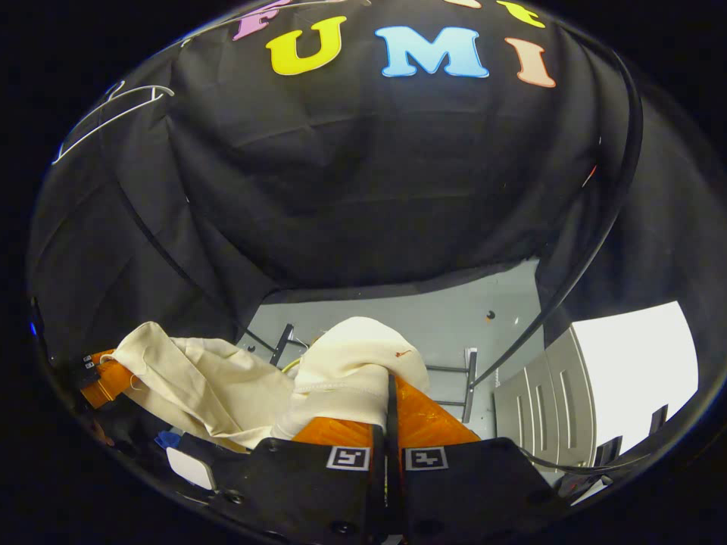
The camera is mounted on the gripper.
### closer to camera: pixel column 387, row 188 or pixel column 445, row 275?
pixel column 387, row 188

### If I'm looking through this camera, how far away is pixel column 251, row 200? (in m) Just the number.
0.804

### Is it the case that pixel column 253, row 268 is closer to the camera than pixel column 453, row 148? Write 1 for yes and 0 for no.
0

